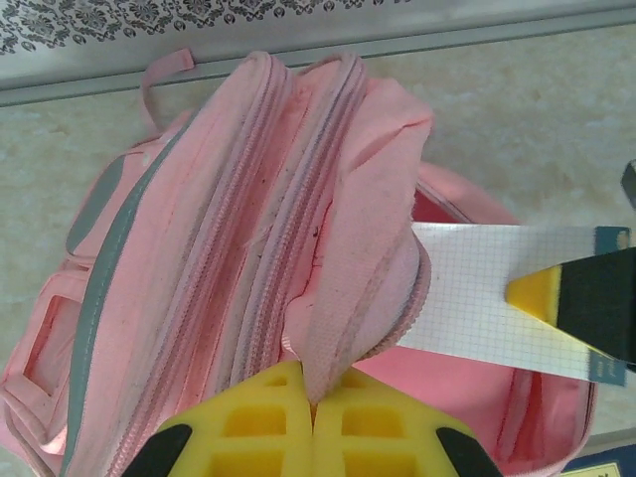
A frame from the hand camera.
Which is farther out, the surface at (449, 352) or the surface at (432, 54)? the surface at (432, 54)
Which is farther out, the surface at (484, 229) or the surface at (440, 97)? the surface at (440, 97)
In this photo, does the surface at (452, 134) lie less than 30 centimetres from the point the shot was taken from? no
Depth to the surface at (243, 39), please. Roughly is fine. Write numbers in words. forty-nine centimetres
Work out how far the surface at (243, 39) is from the surface at (452, 134). Roughly is fine. Write numbers in words. twenty-nine centimetres
